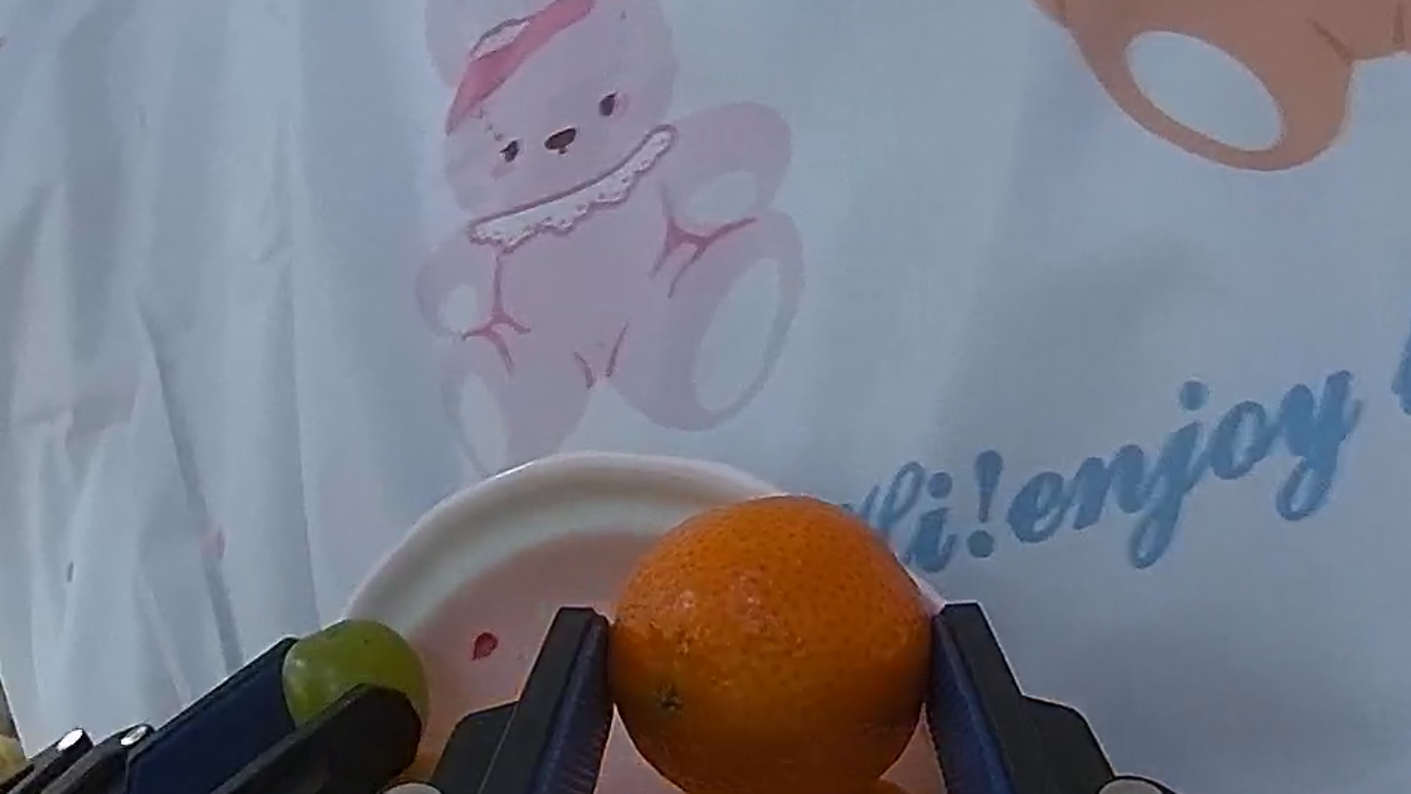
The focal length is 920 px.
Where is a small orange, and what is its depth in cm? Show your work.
Position in the image: (772, 642)
Edge pixels: (610, 654), (928, 654)
Apparent size = 928 - 610 = 318 px
Actual size: about 4.0 cm
Depth = focal length * actual size / apparent size = 920 * 4.0 / 318 = 11.6 cm
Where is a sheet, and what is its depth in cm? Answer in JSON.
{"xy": [1229, 21], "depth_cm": 13.2}
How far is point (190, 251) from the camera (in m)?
0.288
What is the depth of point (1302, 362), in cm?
12.1
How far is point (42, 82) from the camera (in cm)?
32.7
